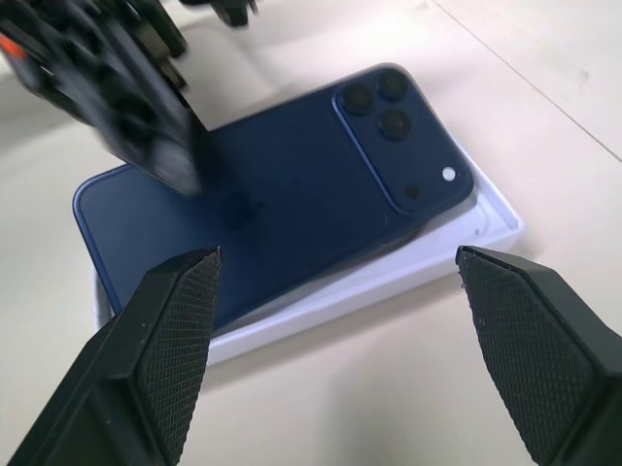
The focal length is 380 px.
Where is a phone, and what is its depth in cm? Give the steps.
Pixel: (328, 177)
Edge pixels: (100, 275), (446, 132)
Size in pixels = sqrt((446 - 100)^2 + (275 - 132)^2) = 374 px
Actual size: about 15.8 cm
Depth = focal length * actual size / size in pixels = 380 * 15.8 / 374 = 16.1 cm
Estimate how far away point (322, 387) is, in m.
0.147
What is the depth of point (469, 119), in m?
0.219
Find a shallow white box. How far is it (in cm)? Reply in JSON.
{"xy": [484, 220], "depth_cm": 17.4}
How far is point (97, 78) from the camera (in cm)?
11.0
